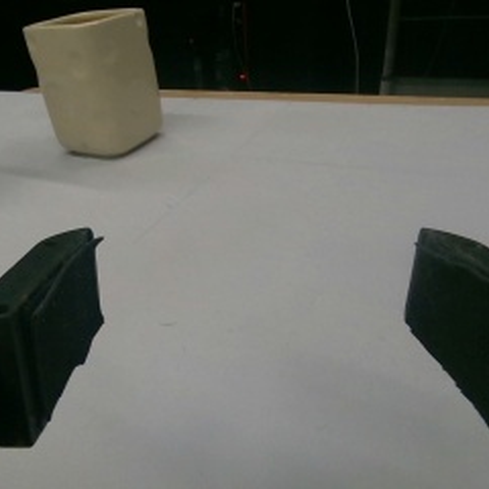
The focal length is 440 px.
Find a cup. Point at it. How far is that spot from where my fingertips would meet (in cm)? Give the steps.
Where the fingertips would meet: at (252, 270), depth ≈ 11.2 cm
Cup: at (96, 78), depth ≈ 34.1 cm
Ahead = object depth - fingertip depth = 34.1 - 11.2 = 22.9 cm
Right of the fingertips ≈ -10.2 cm
Down from the fingertips ≈ -13.5 cm
Total distance = √(ahead² + right² + down²) = √(22.9² + (-10.2)² + (-13.5)²) = 28.5 cm
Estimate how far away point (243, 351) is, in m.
0.18
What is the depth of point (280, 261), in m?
0.23
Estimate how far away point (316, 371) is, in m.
0.17
